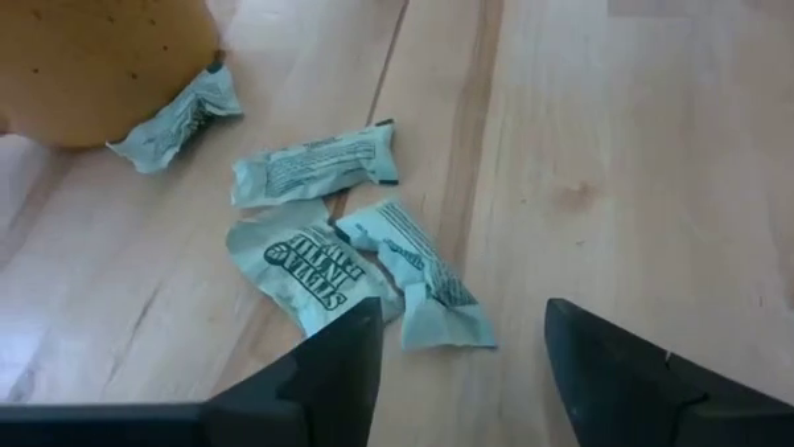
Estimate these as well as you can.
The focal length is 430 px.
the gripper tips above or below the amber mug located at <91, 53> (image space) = below
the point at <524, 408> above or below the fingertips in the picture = below
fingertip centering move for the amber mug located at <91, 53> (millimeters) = left by 126 and up by 66
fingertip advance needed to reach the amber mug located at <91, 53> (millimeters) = 63
